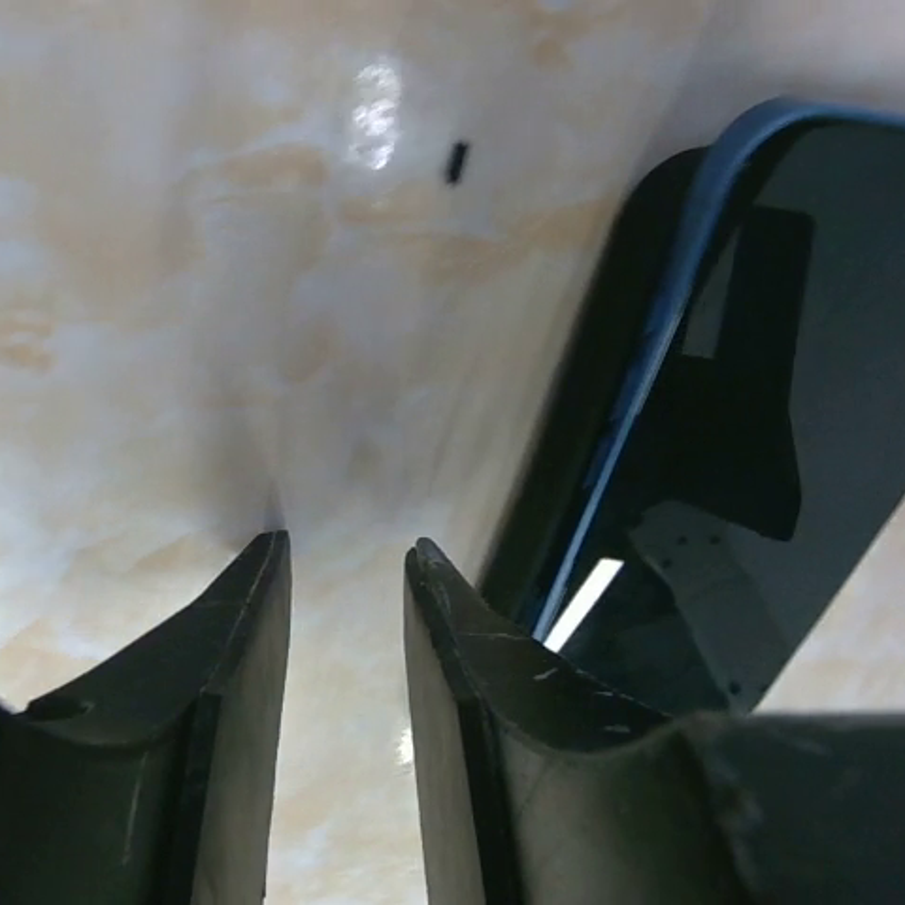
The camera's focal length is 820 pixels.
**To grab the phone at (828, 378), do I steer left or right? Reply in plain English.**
In the photo, the phone at (828, 378) is found to the right of the gripper.

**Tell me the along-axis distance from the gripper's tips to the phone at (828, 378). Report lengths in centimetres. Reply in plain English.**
The along-axis distance from the fingertips to the phone at (828, 378) works out to 2.1 cm.

